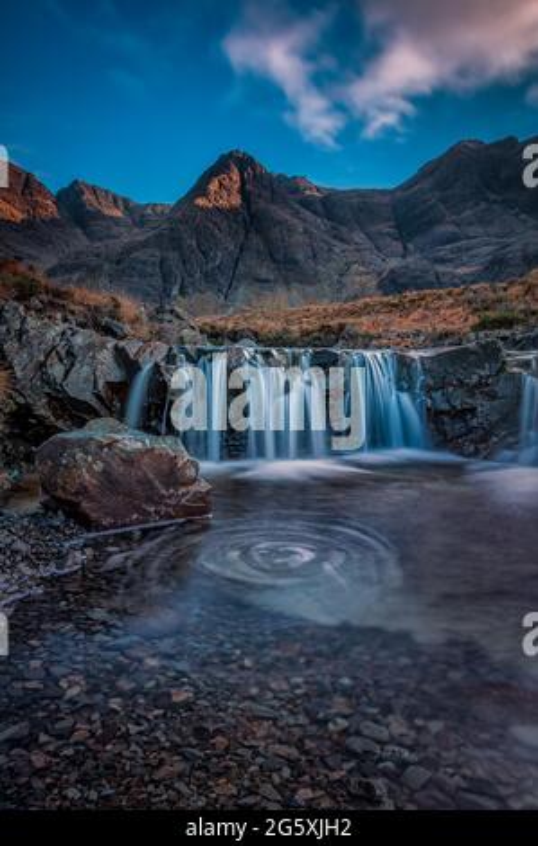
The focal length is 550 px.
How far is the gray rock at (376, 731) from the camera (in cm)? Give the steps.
Opposite edges: (359, 725), (389, 737)
Real size ≈ 19.0 cm
Size in pixels = sqrt((389 - 359)^2 + (737 - 725)^2) = 32 px
Distance from the camera = focal length * real size / size in pixels = 550 * 19.0 / 32 = 326.6 cm
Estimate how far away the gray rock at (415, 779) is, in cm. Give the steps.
Opposite edges: (404, 771), (426, 784)
Real size ≈ 13.7 cm
Size in pixels = sqrt((426 - 404)^2 + (784 - 771)^2) = 26 px
Distance from the camera = focal length * real size / size in pixels = 550 * 13.7 / 26 = 289.8 cm
